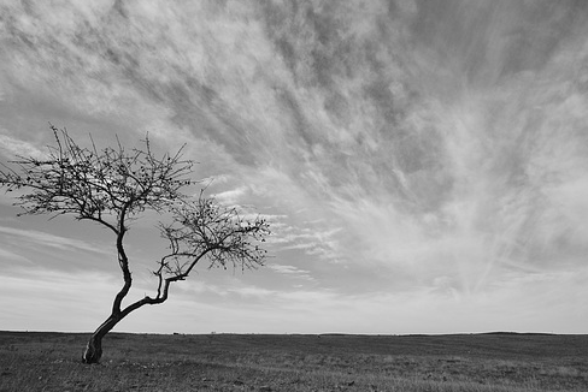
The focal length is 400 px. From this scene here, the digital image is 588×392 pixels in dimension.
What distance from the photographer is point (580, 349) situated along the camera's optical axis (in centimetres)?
5231

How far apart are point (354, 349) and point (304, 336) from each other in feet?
73.7

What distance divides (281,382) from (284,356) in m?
19.2

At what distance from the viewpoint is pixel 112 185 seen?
18.3m

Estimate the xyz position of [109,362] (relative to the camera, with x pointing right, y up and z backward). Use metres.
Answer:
(-8.17, -7.47, -18.00)

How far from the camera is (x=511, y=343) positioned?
6386 centimetres

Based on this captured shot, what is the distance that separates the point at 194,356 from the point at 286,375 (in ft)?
46.6

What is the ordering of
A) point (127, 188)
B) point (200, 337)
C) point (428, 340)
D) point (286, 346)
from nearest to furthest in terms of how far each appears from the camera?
point (127, 188) < point (286, 346) < point (200, 337) < point (428, 340)

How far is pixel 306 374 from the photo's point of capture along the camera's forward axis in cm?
1650

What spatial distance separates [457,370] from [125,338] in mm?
38136

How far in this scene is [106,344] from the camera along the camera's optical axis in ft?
119

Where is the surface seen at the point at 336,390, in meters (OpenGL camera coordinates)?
(1.31, -5.95, -11.97)

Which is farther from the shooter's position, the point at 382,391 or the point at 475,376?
the point at 475,376

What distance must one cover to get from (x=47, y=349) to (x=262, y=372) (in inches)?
645

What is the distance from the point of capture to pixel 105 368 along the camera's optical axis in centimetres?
1508

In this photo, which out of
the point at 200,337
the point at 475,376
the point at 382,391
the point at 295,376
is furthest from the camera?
the point at 200,337

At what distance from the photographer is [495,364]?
1229 inches

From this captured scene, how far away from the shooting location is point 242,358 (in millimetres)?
27052

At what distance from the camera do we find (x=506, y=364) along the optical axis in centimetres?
3151

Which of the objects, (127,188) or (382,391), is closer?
(382,391)

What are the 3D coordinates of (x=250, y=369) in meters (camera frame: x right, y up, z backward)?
(-1.89, -7.64, -17.37)

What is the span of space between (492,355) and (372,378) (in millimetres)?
33989

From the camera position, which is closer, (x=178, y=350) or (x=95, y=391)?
(x=95, y=391)
